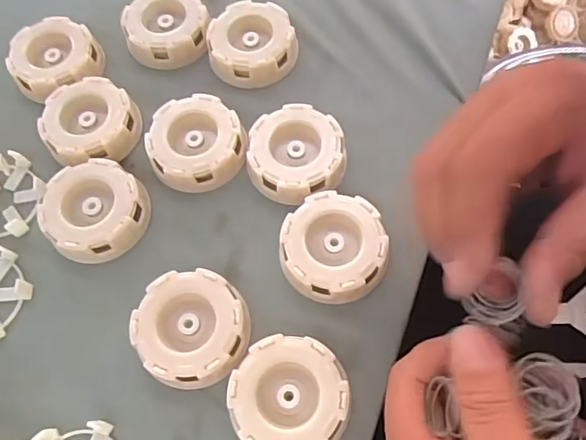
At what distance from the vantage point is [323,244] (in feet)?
0.969

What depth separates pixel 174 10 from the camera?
367 millimetres

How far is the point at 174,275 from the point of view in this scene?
0.926ft

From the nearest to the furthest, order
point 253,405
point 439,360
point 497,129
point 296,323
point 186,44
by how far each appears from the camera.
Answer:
point 497,129 < point 439,360 < point 253,405 < point 296,323 < point 186,44

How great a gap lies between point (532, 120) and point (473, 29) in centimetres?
20.9

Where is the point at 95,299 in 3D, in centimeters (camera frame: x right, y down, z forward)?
(-11.7, 4.7, 30.1)

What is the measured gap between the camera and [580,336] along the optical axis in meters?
0.251

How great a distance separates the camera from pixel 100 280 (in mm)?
305

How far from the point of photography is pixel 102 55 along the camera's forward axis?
0.358m

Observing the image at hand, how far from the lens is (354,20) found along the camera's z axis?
37.2 cm

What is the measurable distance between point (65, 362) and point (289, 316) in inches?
5.05

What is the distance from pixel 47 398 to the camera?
276 millimetres

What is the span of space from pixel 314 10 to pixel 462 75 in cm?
11.8

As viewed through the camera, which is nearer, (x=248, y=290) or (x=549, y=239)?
(x=549, y=239)

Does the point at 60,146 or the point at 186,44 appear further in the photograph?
the point at 186,44

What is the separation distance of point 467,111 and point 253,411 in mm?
173

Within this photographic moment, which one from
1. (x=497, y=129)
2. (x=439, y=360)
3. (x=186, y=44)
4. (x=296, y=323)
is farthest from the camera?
(x=186, y=44)

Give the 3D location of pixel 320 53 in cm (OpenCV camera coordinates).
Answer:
(2.0, -11.8, 36.0)

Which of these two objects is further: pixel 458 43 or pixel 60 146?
pixel 458 43

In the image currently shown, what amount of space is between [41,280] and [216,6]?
234 millimetres

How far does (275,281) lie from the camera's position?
0.299 meters

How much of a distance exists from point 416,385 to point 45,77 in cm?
29.9

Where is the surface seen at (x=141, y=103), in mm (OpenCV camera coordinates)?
(-107, -83, 359)
